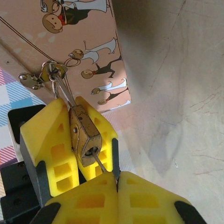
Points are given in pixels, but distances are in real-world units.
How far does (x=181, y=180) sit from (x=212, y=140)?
92 mm

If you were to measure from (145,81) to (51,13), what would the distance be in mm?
134

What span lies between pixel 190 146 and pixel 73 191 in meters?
0.128

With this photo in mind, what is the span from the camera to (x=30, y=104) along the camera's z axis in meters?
0.784

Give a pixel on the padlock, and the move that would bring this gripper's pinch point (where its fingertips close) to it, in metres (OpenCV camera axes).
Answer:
[83,135], offset (-0.018, -0.023, 0.007)

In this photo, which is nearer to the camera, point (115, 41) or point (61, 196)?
point (61, 196)

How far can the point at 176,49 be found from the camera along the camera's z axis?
14.0 cm

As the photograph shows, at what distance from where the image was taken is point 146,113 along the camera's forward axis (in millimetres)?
246

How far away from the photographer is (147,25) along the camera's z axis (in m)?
0.171

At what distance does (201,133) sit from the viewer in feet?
0.473

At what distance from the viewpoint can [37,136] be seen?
10.8cm

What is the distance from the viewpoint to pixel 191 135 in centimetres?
15.8

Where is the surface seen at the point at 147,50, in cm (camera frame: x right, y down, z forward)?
(3.6, -6.3, 18.6)

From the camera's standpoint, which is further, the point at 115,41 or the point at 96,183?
the point at 115,41

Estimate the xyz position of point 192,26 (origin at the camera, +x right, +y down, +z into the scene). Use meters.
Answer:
(0.052, -0.055, 0.117)

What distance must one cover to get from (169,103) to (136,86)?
8.1cm

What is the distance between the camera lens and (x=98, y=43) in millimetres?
133

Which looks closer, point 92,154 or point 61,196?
point 61,196

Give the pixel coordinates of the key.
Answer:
(101, 163)
